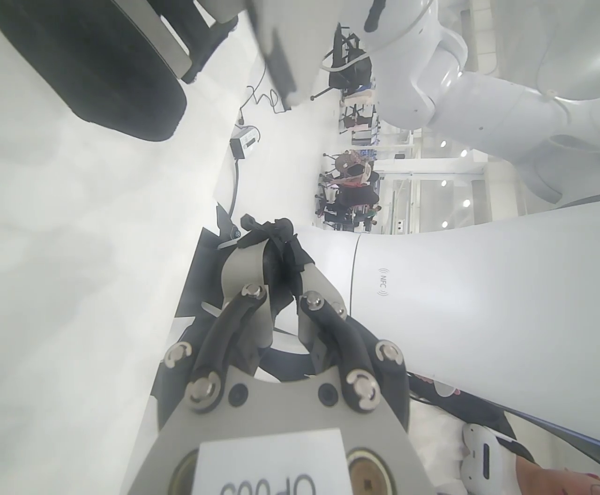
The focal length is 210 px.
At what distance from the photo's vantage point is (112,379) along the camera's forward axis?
0.215m

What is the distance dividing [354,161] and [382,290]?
13.110 feet

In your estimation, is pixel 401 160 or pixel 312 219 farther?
pixel 401 160

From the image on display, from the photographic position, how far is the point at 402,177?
5.120 meters

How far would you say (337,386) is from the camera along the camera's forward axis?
6.3 cm

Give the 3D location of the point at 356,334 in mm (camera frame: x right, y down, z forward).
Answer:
(25, 33, 77)

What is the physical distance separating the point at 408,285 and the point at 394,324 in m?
0.054

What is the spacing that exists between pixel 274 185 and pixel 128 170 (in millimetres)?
2045

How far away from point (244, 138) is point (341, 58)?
7.327 feet

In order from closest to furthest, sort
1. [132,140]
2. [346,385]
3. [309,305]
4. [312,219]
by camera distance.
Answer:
[346,385] < [309,305] < [132,140] < [312,219]

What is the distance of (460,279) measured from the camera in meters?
0.259

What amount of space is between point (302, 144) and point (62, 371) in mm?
3088

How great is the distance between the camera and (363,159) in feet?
12.845

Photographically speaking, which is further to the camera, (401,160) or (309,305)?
(401,160)

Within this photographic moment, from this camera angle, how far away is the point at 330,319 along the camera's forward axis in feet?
0.272

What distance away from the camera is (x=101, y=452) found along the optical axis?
212 mm

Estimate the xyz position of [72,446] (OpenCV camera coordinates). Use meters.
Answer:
(-0.195, 0.180, 0.188)

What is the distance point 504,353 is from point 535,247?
4.91 inches

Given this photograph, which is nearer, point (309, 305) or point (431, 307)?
point (309, 305)

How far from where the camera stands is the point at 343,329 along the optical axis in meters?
0.079

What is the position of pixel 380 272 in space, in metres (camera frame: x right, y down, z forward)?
(0.130, 0.037, 0.295)

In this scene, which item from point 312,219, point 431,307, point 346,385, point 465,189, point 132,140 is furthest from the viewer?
point 465,189

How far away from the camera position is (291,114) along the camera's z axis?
7.823 feet
